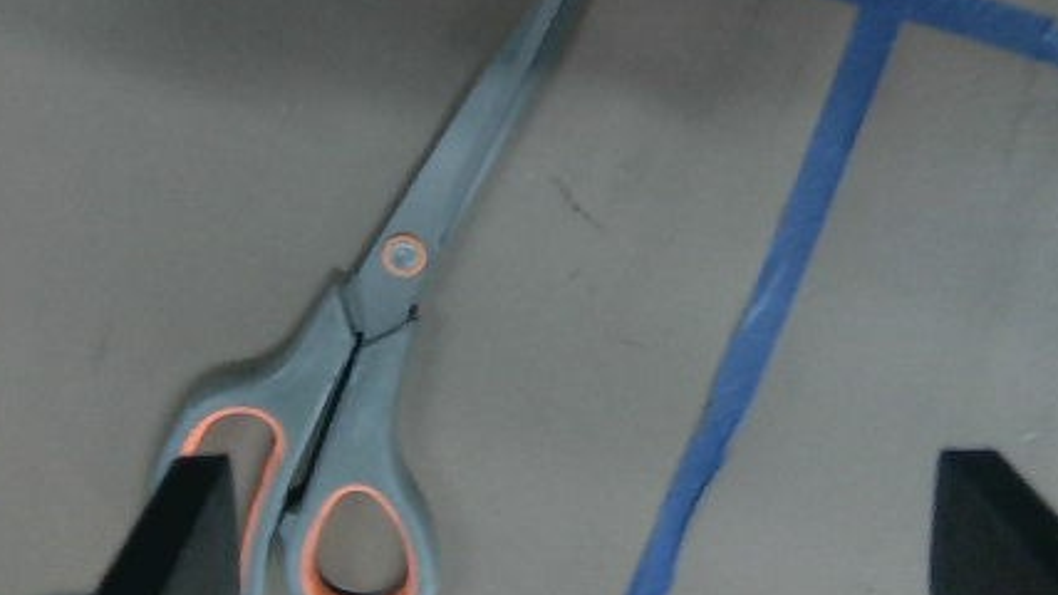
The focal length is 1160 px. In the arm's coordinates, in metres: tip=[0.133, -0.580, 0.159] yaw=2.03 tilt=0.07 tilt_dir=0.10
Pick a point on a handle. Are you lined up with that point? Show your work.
Handle: at (358, 467)
Going straight down, the gripper lands at: (572, 208)
Gap right in the image ≈ -0.054 m
Gap up in the image ≈ -0.067 m
Image right, in the arm's axes = (cos(yaw), sin(yaw)) = (cos(2.03), sin(2.03)) = (-0.443, 0.896)
Image up, in the arm's axes = (-sin(yaw), cos(yaw)) = (-0.896, -0.443)
Move = gap right · image right + gap up · image up = -0.054 · (-0.443, 0.896) + (-0.067) · (-0.896, -0.443) = (0.084, -0.019) m
Goal = tip + move = (0.133, -0.580) + (0.084, -0.019) = (0.217, -0.599) m
Length of the move = √(0.084² + (-0.019)²) = 0.086 m
Lined up (within 0.02 m)? 0.086 ≥ 0.02, so no
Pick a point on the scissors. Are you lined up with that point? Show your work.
Scissors: at (318, 400)
Going straight down, the gripper lands at: (572, 208)
Gap right in the image ≈ -0.064 m
Gap up in the image ≈ -0.048 m
Image right, in the arm's axes = (cos(yaw), sin(yaw)) = (cos(2.03), sin(2.03)) = (-0.443, 0.896)
Image up, in the arm's axes = (-sin(yaw), cos(yaw)) = (-0.896, -0.443)
Move = gap right · image right + gap up · image up = -0.064 · (-0.443, 0.896) + (-0.048) · (-0.896, -0.443) = (0.071, -0.036) m
Goal = tip + move = (0.133, -0.580) + (0.071, -0.036) = (0.204, -0.616) m
Length of the move = √(0.071² + (-0.036)²) = 0.080 m
Lined up (within 0.02 m)? 0.080 ≥ 0.02, so no
